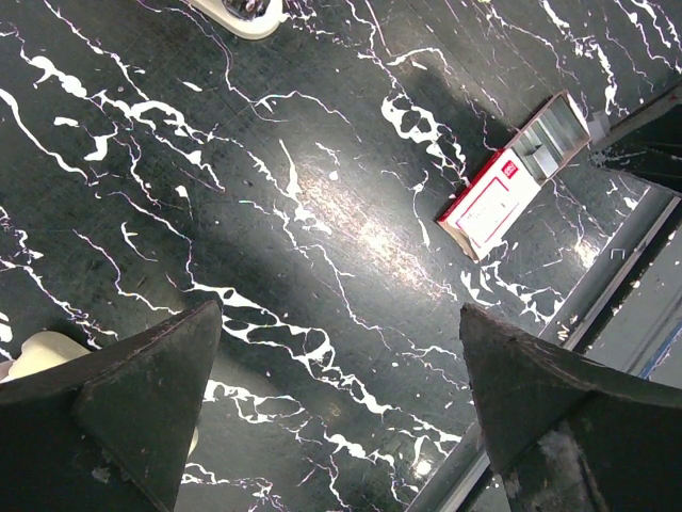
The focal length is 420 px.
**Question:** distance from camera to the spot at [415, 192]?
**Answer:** about 27.5 cm

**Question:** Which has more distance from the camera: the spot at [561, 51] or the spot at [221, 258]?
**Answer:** the spot at [561, 51]

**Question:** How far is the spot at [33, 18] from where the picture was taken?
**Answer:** about 21.3 cm

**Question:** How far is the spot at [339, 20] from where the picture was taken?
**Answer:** about 25.1 cm

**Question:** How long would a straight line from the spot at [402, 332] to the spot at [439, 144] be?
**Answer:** about 12.8 cm

